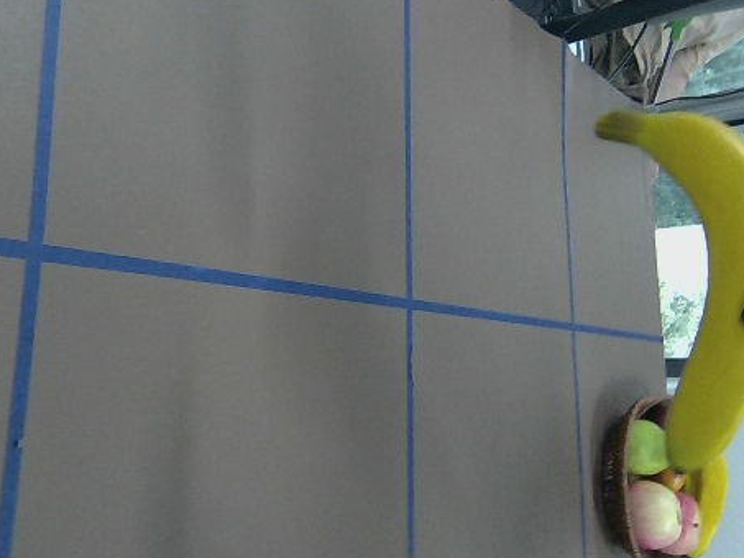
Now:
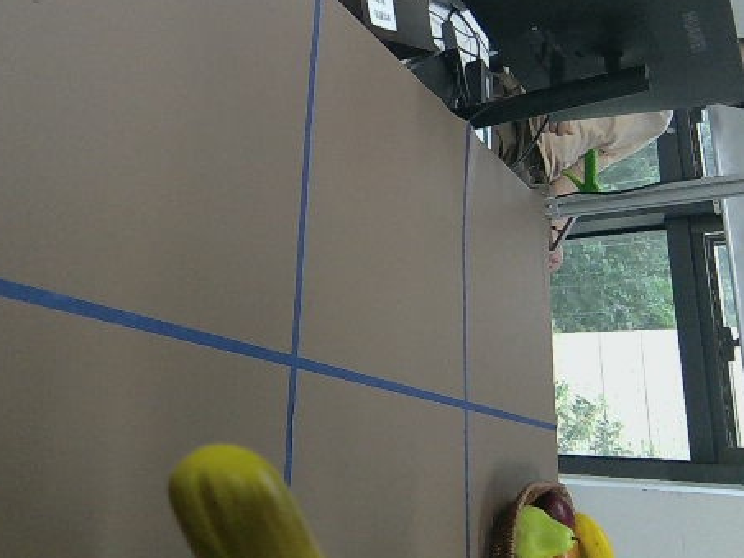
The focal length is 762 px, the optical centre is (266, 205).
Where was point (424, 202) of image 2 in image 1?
[523, 130]
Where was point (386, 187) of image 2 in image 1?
[485, 121]
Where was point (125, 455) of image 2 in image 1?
[269, 405]
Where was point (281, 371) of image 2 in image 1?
[398, 314]
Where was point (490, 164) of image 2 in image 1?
[586, 81]
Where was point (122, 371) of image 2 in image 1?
[260, 331]
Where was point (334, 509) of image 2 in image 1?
[455, 436]
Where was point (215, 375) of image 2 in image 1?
[340, 324]
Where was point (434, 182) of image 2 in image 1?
[531, 109]
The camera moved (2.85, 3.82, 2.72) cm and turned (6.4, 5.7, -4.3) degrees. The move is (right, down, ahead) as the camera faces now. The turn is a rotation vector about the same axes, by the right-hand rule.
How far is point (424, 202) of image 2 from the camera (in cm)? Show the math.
In image 1: (523, 130)
Lens distortion: small
With the camera's turn undone = (523, 130) rotated by (-6.4, -5.7, 4.3) degrees = (442, 232)
Disparity in y = 232 − 202 = 30 px
Pixels from centre = 232 − 205 = 27 px
Depth = (focal length × move down − pixels from centre × move ahead) / disparity = (762 × 3.82 − 27 × 2.72) / 30 = (2910.84 − 73.44) / 30 = 2837.4 / 30 = 94.6 cm
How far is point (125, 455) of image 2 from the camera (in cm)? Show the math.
In image 1: (269, 405)
Lens distortion: small
With the camera's turn undone = (269, 405) rotated by (-6.4, -5.7, 4.3) degrees = (173, 497)
Disparity in x = 173 − 125 = 48 px
Pixels from centre = 173 − 266 = -93 px
Depth = (focal length × move right − pixels from centre × move ahead) / disparity = (762 × 2.85 − (-93) × 2.72) / 48 = (2171.7 − (-252.96)) / 48 = 2424.66 / 48 = 50.5 cm
